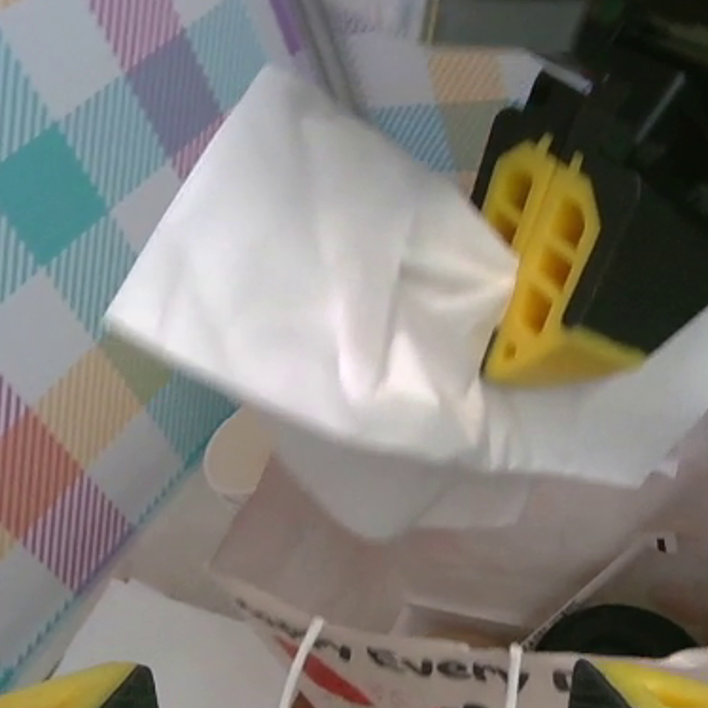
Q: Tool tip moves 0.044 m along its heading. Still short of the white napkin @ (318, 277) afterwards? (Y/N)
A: Y
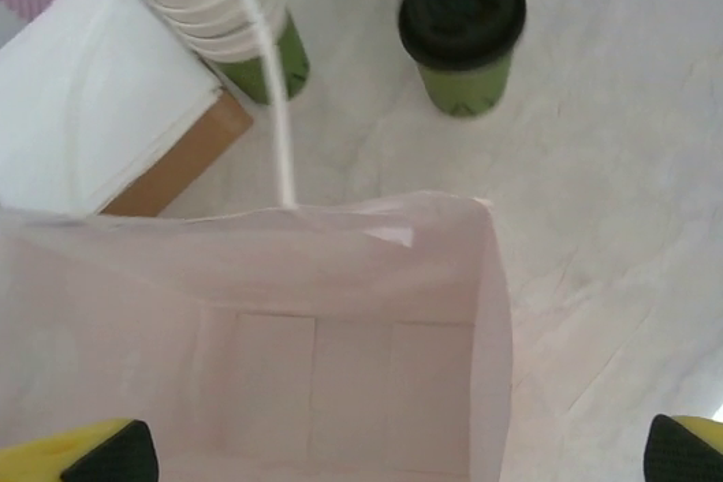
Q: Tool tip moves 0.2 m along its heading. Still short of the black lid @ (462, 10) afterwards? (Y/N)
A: Y
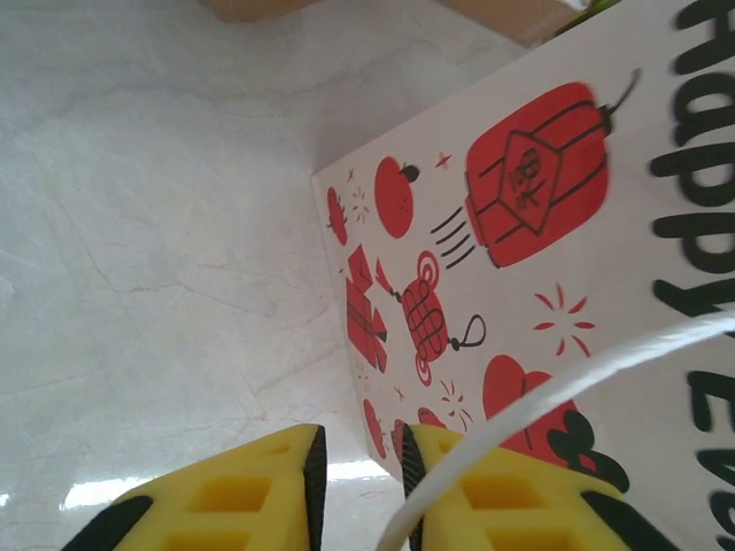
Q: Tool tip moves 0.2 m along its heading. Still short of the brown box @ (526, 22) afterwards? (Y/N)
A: Y
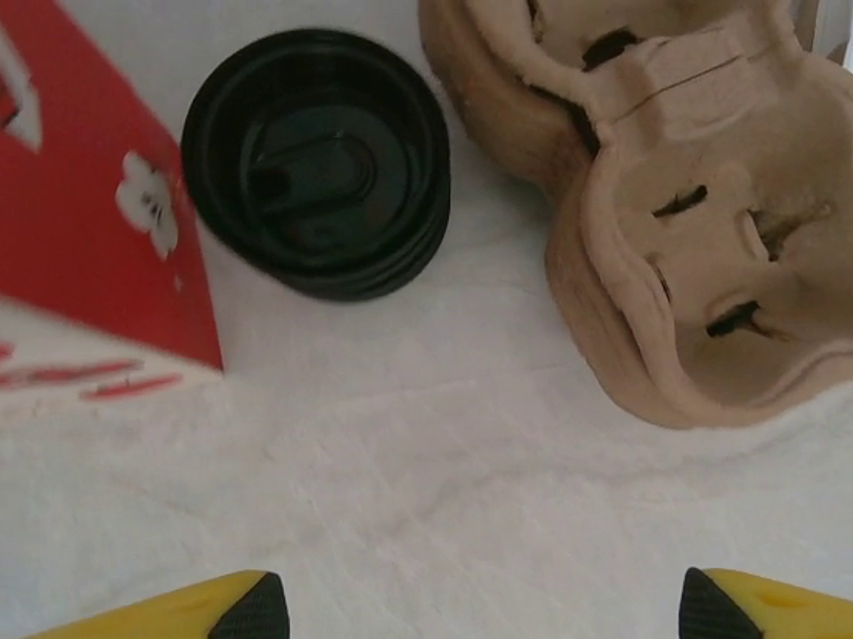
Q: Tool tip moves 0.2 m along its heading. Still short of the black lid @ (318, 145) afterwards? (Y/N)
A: N
